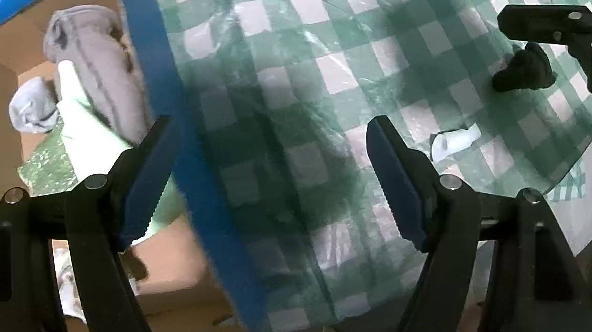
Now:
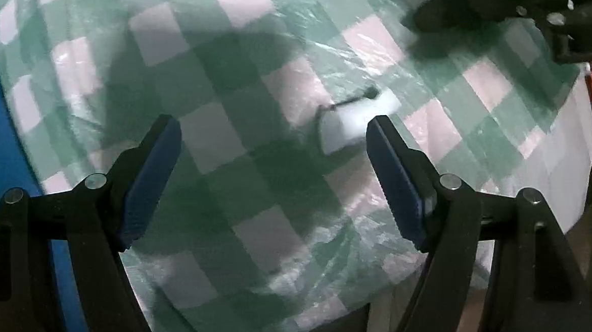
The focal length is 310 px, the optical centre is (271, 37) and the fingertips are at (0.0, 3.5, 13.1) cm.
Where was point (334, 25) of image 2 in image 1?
[445, 81]
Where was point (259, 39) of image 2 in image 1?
[399, 84]
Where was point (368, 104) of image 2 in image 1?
[461, 133]
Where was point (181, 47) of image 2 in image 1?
[352, 84]
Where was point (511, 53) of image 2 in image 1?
[551, 110]
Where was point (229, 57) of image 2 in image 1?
[382, 95]
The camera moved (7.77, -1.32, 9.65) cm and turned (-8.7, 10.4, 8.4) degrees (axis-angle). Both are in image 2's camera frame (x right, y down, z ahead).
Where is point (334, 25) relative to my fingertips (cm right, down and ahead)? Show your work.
Match in image 1: (445, 81)
Lens distortion: too large to triangulate
Estimated depth ≈ 19.7 cm
Right of the camera = (x − centre x) × depth ÷ focal length = (334 − 271) × 19.7 ÷ 310 = 4.0 cm
Down from the camera = (y − centre y) × depth ÷ focal length = (25 − 37) × 19.7 ÷ 310 = -0.8 cm
Offset = (right, down, depth) − fingertips = (4.0, -0.8, 19.7) − (0.0, 3.5, 13.1) = (4.0, -4.3, 6.6) cm
If I closed now, would that point be between the fingertips? no
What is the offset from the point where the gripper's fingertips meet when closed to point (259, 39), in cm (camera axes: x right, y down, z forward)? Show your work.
Match in image 1: (399, 84)
Lens distortion: too large to triangulate
Estimated depth ≈ 18.9 cm
Right of the camera = (x − centre x) × depth ÷ focal length = (259 − 271) × 18.9 ÷ 310 = -0.7 cm
Down from the camera = (y − centre y) × depth ÷ focal length = (39 − 37) × 18.9 ÷ 310 = 0.1 cm
Offset = (right, down, depth) − fingertips = (-0.7, 0.1, 18.9) − (0.0, 3.5, 13.1) = (-0.7, -3.4, 5.8) cm
If I closed now, would that point be between the fingertips? no
